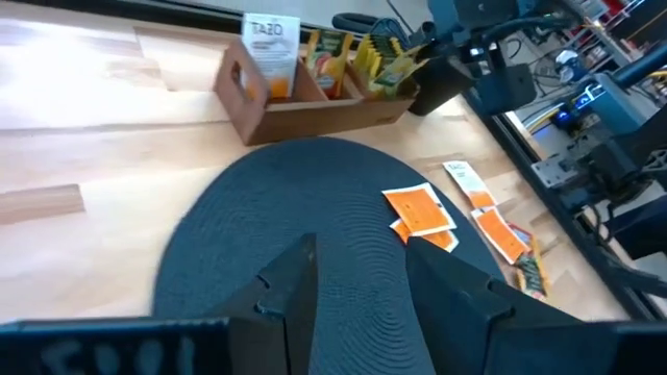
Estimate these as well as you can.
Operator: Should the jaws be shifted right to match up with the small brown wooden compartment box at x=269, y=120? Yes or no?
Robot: no
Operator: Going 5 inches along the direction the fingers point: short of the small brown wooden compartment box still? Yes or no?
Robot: yes
